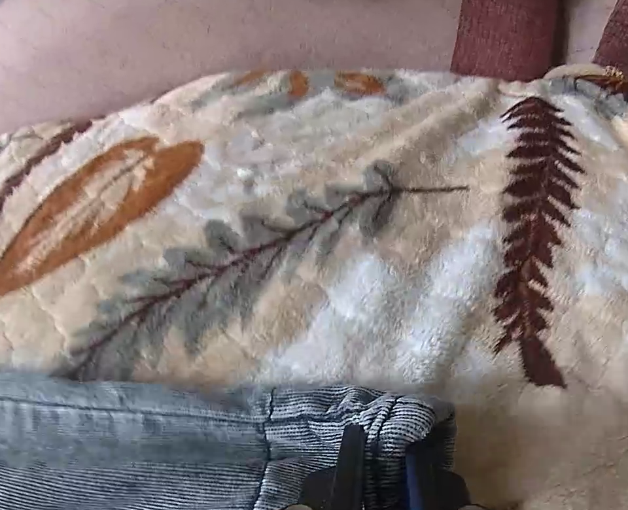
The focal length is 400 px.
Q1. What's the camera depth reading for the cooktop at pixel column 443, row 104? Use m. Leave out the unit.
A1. Not in frame

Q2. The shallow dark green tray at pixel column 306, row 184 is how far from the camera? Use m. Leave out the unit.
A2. Not in view

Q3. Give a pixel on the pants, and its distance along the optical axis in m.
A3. column 44, row 459, 0.118 m

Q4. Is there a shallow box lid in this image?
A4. No

